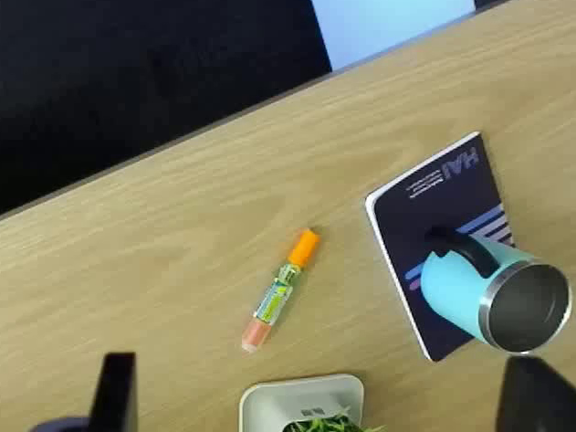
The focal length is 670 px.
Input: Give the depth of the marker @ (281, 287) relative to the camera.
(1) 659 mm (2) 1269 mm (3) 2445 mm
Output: (1)
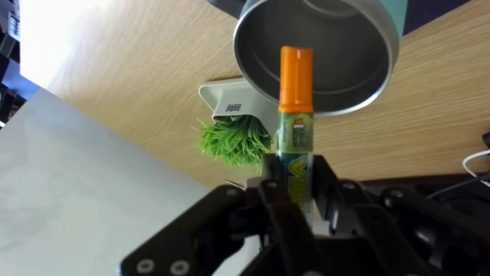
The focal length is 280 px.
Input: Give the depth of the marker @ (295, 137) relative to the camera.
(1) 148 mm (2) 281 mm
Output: (1)
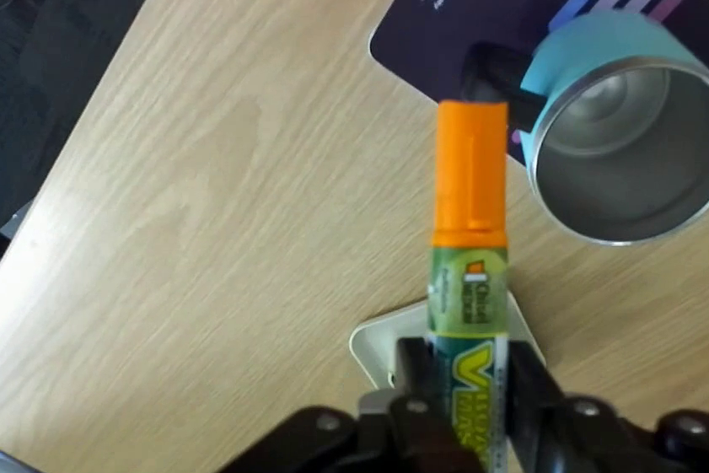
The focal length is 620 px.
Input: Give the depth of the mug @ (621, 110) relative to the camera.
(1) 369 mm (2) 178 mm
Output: (1)
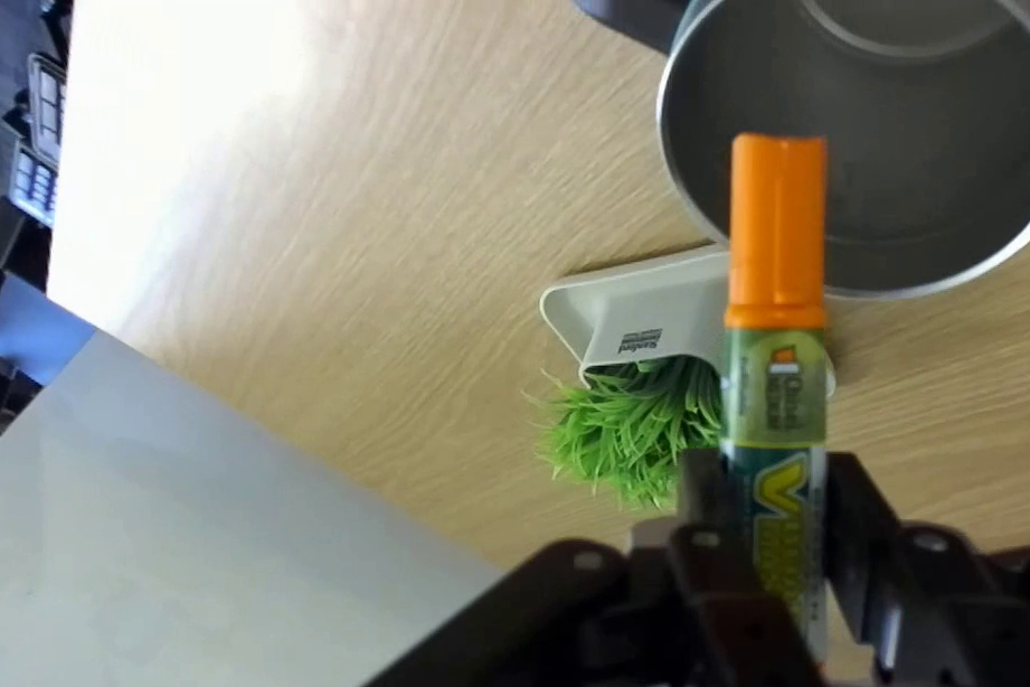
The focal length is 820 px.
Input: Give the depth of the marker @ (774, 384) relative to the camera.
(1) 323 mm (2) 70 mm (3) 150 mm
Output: (3)
